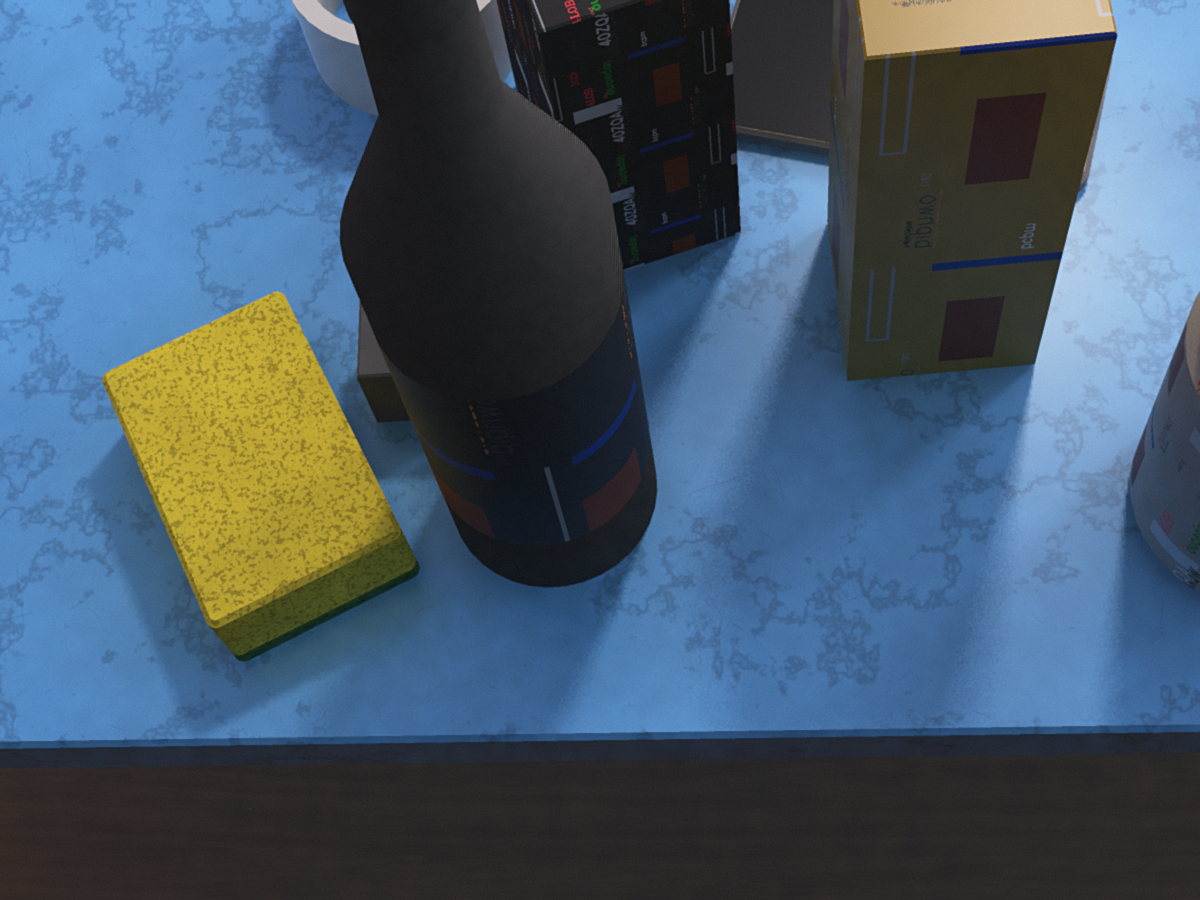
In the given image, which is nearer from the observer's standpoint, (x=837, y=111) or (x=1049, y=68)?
(x=1049, y=68)

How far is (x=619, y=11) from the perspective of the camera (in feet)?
1.906

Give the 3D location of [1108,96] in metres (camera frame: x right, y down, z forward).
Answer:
(0.199, -0.139, 0.731)

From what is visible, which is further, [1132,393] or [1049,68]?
[1132,393]

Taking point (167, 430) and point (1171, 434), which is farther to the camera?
point (167, 430)

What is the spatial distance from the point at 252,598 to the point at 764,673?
0.177 meters

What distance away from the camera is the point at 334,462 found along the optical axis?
0.652 m

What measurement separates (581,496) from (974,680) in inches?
5.99

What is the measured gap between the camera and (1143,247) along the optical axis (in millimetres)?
702

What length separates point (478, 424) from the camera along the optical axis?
54.6 cm

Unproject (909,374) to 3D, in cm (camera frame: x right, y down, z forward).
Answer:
(11.4, -2.8, 68.7)

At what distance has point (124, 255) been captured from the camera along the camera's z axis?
743 mm

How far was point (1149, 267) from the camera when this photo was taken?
69.8cm

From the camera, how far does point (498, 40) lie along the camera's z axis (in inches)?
29.17

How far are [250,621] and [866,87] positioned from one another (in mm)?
277

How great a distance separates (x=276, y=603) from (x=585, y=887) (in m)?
0.741

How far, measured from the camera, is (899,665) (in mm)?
642
